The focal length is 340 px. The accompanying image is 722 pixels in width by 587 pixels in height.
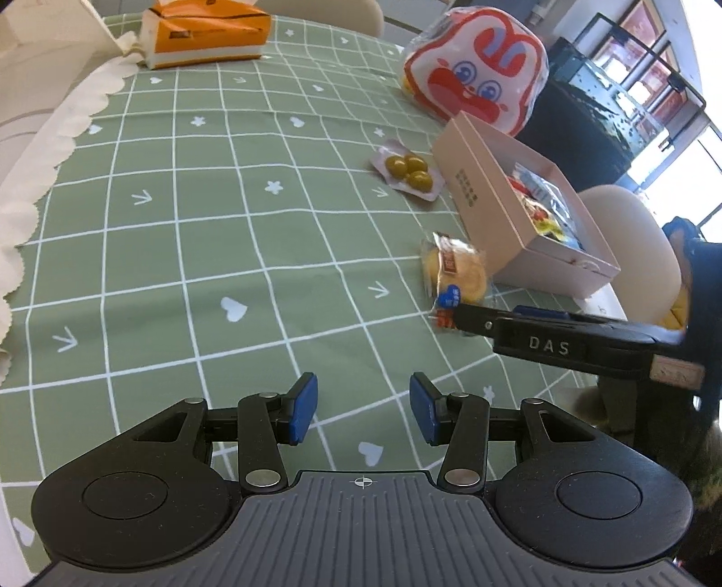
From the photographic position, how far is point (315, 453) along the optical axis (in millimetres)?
160

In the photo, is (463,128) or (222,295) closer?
(222,295)

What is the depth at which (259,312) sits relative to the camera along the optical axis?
18.9 cm

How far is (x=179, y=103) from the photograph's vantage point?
10.03 inches

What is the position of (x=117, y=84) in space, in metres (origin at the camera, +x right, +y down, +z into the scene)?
(-0.263, -0.230, 0.233)

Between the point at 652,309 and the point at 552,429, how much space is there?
2.688ft

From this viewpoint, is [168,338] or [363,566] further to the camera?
[168,338]

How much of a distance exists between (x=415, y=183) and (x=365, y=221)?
0.088 metres

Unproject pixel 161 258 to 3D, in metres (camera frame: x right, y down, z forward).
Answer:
(-0.121, -0.024, 0.178)

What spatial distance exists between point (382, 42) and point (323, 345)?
0.622 m

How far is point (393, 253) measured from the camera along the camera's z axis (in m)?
0.260

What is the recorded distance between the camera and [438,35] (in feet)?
1.235

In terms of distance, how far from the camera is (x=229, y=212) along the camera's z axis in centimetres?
21.5

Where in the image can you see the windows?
(649,77)

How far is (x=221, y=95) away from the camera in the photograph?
0.941ft

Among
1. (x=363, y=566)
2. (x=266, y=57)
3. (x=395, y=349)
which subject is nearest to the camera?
(x=363, y=566)

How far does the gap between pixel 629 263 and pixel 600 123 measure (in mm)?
1592

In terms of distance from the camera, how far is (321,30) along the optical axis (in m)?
0.444

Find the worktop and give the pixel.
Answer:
[226, 225]
